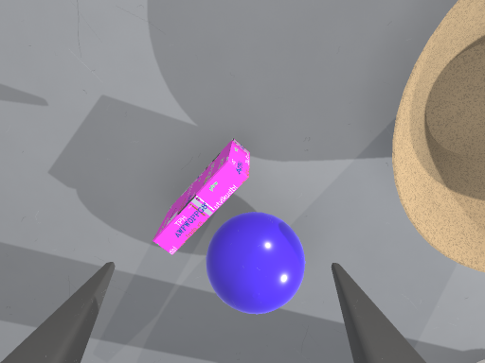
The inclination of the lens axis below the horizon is 68°.
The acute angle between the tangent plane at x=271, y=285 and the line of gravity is 69°.
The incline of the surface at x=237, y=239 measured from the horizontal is 63°.
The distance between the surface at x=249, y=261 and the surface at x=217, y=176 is 5.3 cm.
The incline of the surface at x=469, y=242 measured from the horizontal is 56°.
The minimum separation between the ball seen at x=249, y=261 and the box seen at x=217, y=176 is 1.5 cm.
